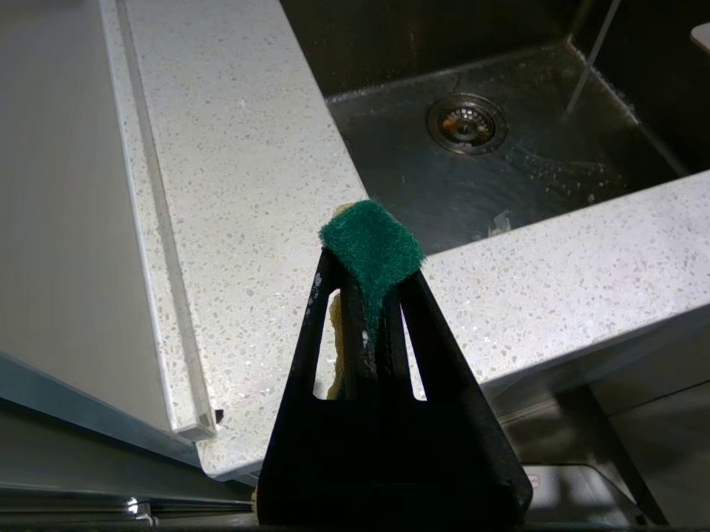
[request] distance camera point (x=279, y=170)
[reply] About 39.6 centimetres from the camera.
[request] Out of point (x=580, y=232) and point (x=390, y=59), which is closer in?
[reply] Point (x=580, y=232).
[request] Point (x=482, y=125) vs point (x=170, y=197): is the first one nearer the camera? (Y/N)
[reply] N
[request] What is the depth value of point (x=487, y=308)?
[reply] Estimated at 33.5 centimetres.
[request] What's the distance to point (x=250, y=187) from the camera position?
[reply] Point (x=250, y=187) sits about 38.6 centimetres away.
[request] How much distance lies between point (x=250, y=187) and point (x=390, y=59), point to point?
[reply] Approximately 43.1 centimetres.
